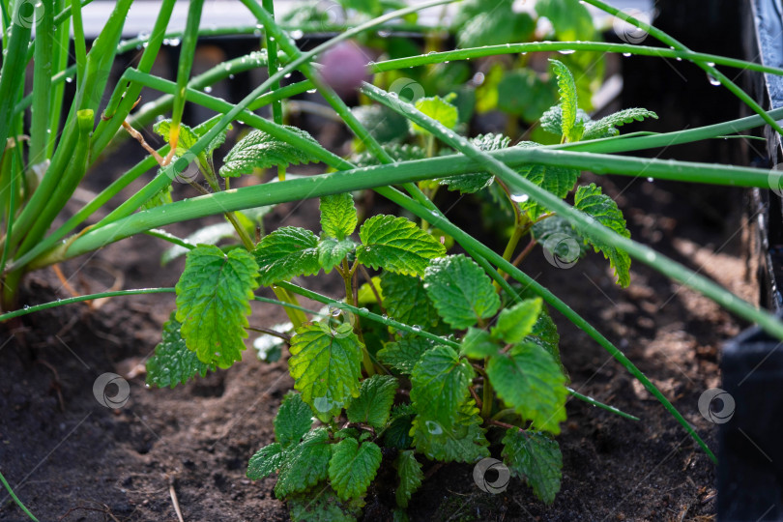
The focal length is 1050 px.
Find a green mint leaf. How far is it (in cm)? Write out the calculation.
Location: (216, 303)
Edge pixels: (213, 362), (218, 248)
Span in pixels = sqrt((218 - 213)**2 + (362 - 248)**2) = 114 px
Physical span ~ 4.2 cm
Distance = focal length * physical span / span in pixels = 1050 * 4.2 / 114 = 38.7 cm
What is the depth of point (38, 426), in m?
0.478
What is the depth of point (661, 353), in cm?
55.5
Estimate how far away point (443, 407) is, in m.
0.381
